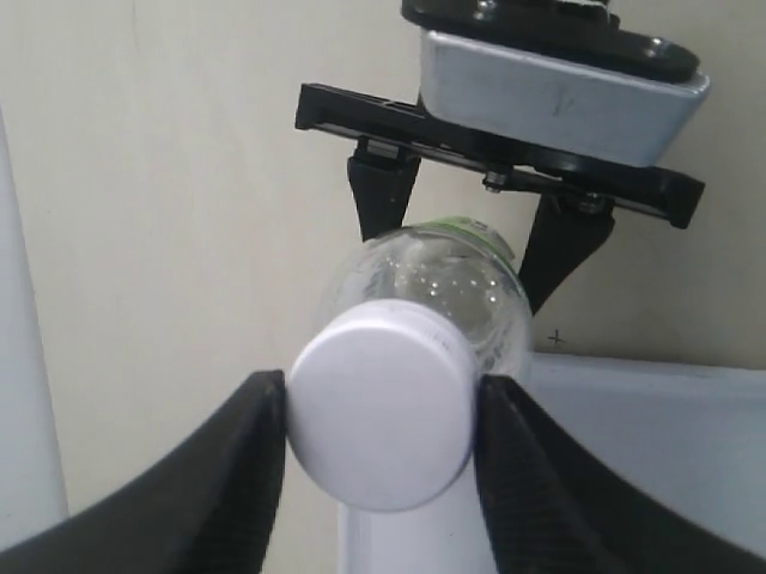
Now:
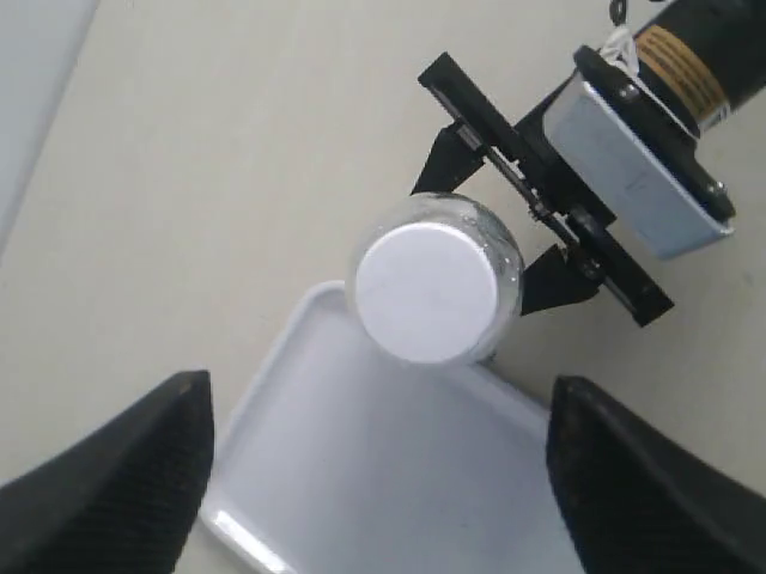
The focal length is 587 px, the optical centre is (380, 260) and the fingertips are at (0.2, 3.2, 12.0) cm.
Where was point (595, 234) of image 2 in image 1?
[574, 165]
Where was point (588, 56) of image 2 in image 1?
[413, 4]
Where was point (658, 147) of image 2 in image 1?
[558, 48]
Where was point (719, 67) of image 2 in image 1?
out of view
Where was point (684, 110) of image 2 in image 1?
out of view
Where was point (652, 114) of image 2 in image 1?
[532, 12]
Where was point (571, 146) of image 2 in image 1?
[467, 108]
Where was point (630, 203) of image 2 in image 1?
[573, 128]
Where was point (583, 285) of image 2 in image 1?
[593, 225]
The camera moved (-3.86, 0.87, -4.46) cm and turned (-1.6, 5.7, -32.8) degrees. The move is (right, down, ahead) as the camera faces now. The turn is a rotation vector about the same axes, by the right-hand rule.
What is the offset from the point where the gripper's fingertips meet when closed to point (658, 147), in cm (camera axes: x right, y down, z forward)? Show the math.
Match in image 1: (558, 48)
Lens distortion: small
Corrected for the turn = (558, 48) rotated by (1.6, -5.7, 32.8) degrees = (588, 149)
Disparity in x = 588 - 658 = -70 px
Pixels from centre = 588 - 380 = 208 px
Depth = (focal length × move right - pixels from centre × move ahead) / disparity = (587 × (-3.86) - 208 × (-4.46)) / (-70) = (-2265.82 - (-927.68)) / (-70) = -1338.14 / (-70) = 19.1 cm
Right of the camera ≈ 8.9 cm
Down from the camera ≈ -3.6 cm
Offset = (right, down, depth) - fingertips = (8.9, -3.6, 19.1) - (0.2, 3.2, 12.0) = (8.7, -6.8, 7.1) cm
Between the fingers? no
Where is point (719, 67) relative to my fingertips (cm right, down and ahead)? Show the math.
Match in image 1: out of view, so can't triangulate
Depth by eye ≈ 23.9 cm
Right of the camera ≈ 13.6 cm
Down from the camera ≈ -7.8 cm
Offset = (right, down, depth) - fingertips = (13.6, -7.8, 23.9) - (0.2, 3.2, 12.0) = (13.4, -11.0, 11.9) cm
Between the fingers? no
